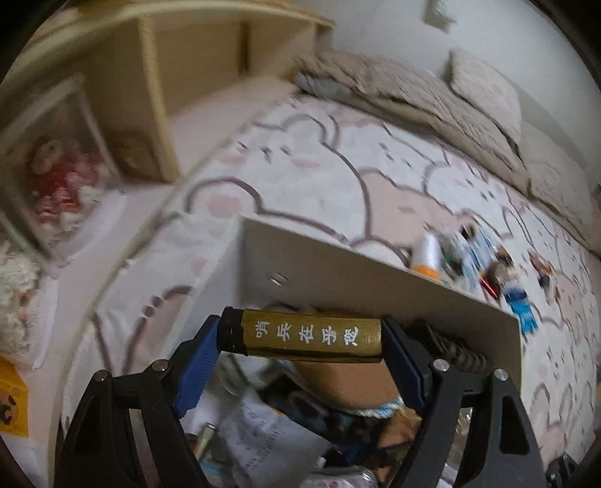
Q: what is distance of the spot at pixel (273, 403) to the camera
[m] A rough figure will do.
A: Around 0.14 m
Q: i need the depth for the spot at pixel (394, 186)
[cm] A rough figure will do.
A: Around 40 cm
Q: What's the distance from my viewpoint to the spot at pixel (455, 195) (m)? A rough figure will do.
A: Around 0.43 m
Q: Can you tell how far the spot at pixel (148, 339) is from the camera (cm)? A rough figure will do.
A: Around 19 cm
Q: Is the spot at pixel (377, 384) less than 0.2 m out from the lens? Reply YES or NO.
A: YES
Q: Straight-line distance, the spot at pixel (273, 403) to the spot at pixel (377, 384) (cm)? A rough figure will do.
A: Around 8 cm
